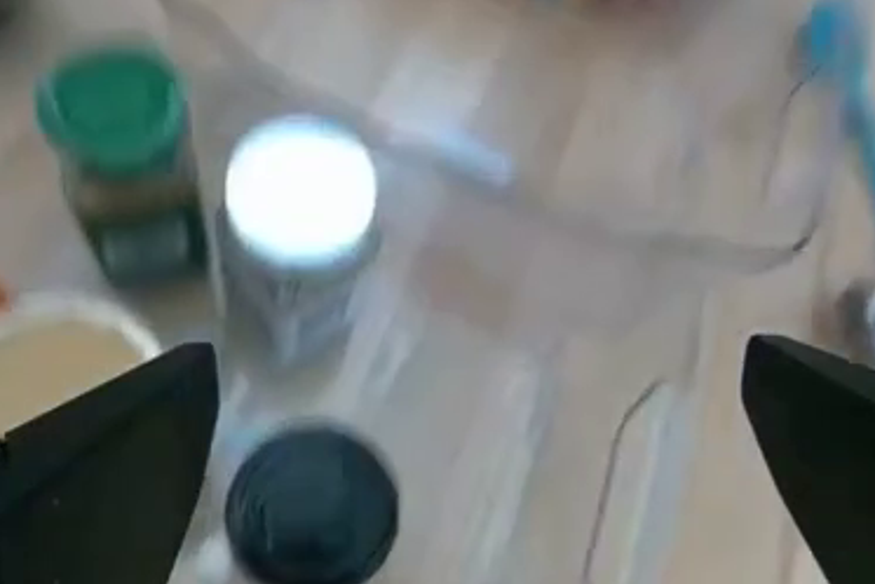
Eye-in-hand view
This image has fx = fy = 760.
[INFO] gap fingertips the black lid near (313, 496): 10 cm
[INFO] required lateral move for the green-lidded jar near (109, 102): left
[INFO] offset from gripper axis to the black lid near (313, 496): left: 3 cm, then down: 7 cm
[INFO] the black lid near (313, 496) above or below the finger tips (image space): below
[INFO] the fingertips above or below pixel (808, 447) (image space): above
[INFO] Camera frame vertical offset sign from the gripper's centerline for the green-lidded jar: up
